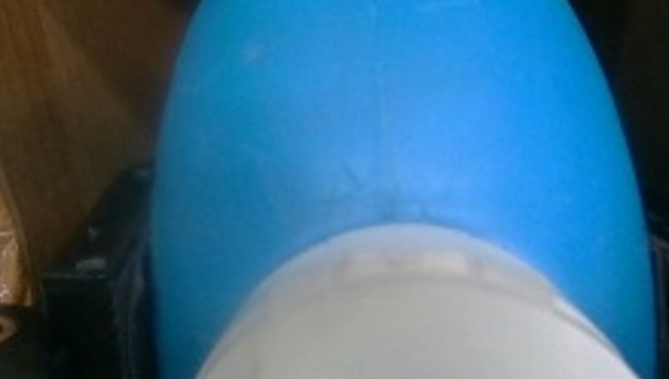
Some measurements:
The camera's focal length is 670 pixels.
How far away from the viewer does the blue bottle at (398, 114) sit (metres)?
0.073 m
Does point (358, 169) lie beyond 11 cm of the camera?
no
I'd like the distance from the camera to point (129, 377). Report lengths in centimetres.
7.4 cm
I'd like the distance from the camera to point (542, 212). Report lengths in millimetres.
73 mm
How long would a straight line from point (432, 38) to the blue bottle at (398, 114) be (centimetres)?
1.1 cm
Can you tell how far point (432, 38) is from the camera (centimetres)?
7.6 cm
